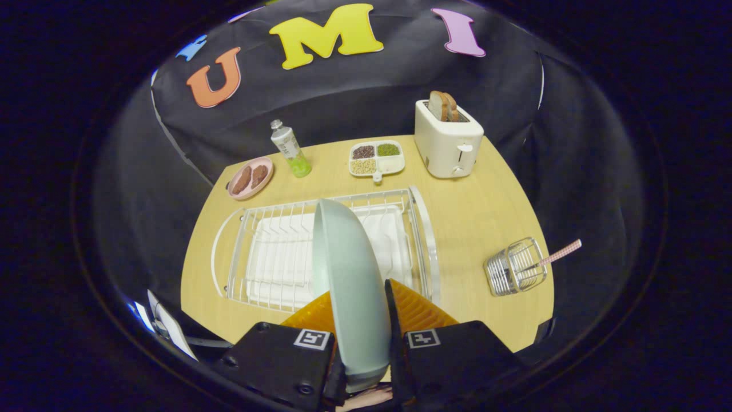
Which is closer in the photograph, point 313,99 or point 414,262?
point 414,262

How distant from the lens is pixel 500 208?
39.9 cm

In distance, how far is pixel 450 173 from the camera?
17.76 inches

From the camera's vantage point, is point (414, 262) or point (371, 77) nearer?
point (414, 262)

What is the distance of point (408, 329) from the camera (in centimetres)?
7.2

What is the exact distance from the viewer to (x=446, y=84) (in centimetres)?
47.5

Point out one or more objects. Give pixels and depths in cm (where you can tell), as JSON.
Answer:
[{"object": "pink plate", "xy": [250, 178], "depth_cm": 57.4}, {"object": "white wire dish rack", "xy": [286, 252]}, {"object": "small wire basket", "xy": [515, 267]}, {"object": "wooden desk", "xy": [469, 217], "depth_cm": 39.9}, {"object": "white divided tray", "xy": [377, 158], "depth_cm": 55.6}, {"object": "cream toaster", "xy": [447, 142], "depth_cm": 36.5}]

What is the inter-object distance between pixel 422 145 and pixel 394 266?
399mm

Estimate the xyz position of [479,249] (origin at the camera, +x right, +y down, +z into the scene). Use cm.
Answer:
(23.5, 9.7, 34.2)

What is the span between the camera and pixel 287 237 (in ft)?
1.35

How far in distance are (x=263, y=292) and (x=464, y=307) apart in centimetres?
42.1

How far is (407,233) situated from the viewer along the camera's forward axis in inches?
15.32

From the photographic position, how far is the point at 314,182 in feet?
1.76

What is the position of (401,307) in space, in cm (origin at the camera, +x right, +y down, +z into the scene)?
(1.8, 6.7, 9.6)

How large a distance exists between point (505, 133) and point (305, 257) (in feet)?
3.38

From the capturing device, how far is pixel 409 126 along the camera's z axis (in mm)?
659

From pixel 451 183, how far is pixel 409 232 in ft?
0.70
